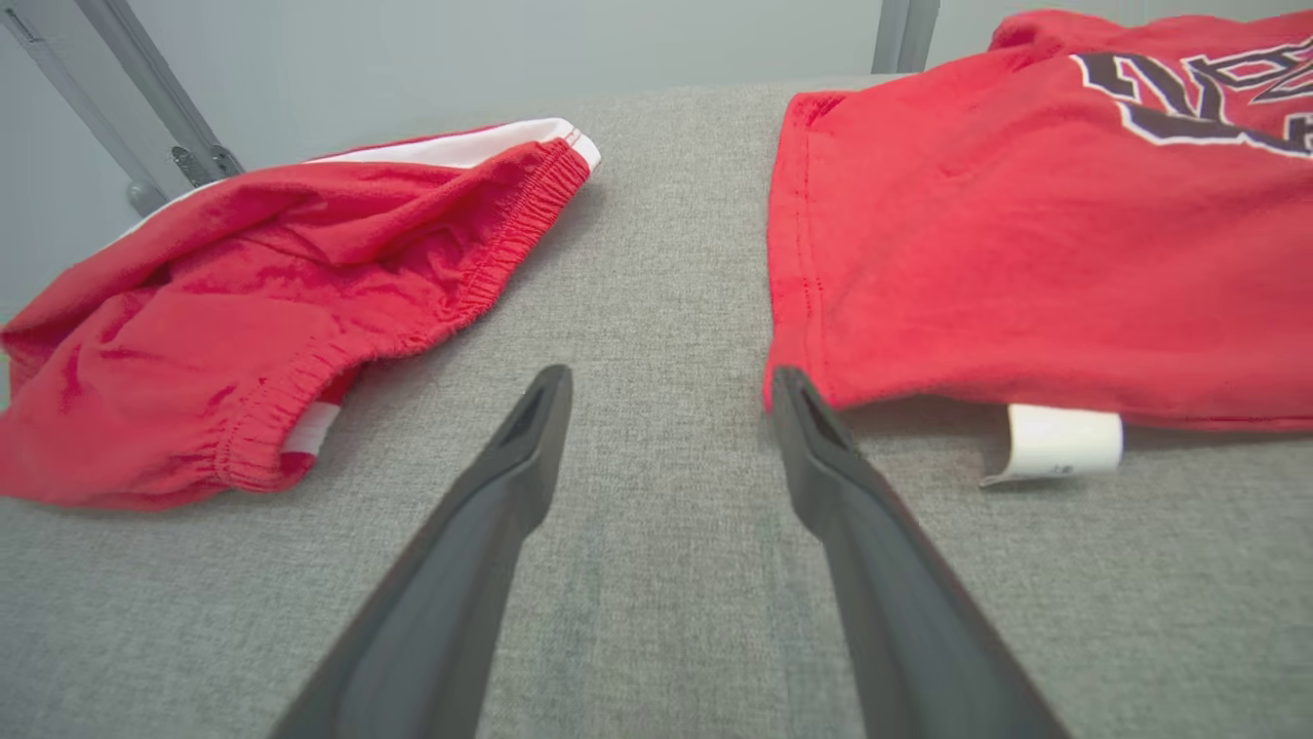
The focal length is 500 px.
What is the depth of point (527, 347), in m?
0.183
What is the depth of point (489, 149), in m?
0.219
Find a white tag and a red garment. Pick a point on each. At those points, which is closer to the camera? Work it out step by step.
White tag: pixel (1064, 439), depth ~ 12.1 cm
Red garment: pixel (312, 268), depth ~ 20.5 cm
Compare the depths: 12.1 < 20.5
Answer: white tag
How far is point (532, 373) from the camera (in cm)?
17.6
